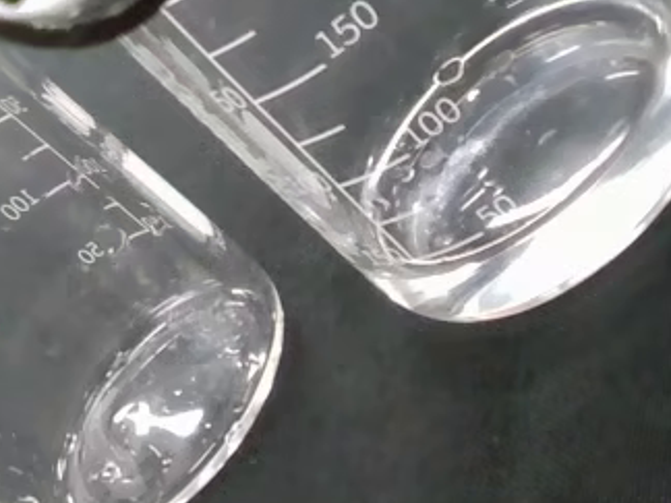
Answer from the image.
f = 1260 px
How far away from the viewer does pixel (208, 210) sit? approx. 27.0 cm
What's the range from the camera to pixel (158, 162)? approx. 30.2 cm
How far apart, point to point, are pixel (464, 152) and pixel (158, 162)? approx. 15.0 cm
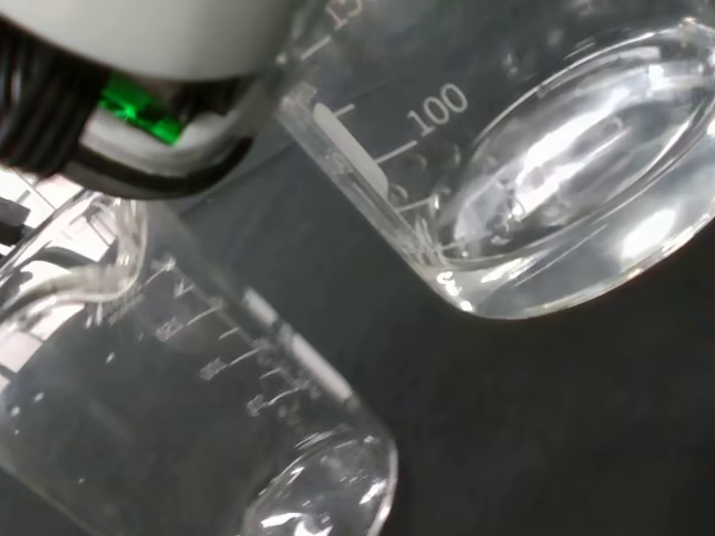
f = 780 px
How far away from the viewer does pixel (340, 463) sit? approx. 17.7 cm
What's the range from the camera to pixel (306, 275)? approx. 31.6 cm
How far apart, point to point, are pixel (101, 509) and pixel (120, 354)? approx. 3.5 cm
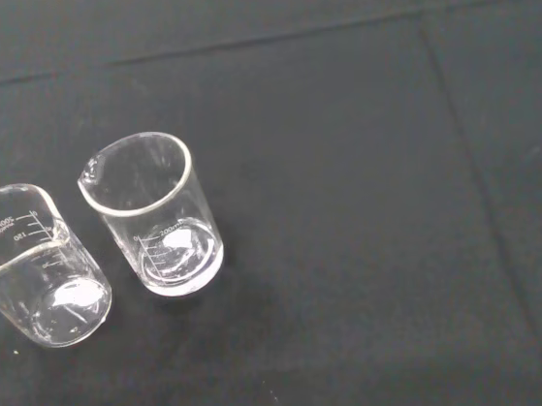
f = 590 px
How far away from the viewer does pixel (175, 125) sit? approx. 52.2 cm
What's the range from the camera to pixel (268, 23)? approx. 59.8 cm
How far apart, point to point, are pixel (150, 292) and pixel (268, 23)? approx. 31.8 cm
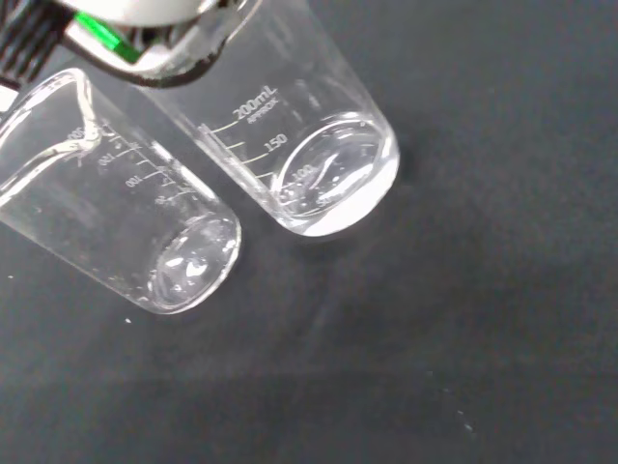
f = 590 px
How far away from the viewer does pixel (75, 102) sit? approx. 25.0 cm
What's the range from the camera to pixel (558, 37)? approx. 23.3 cm
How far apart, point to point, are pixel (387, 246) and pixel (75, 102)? approx. 14.4 cm
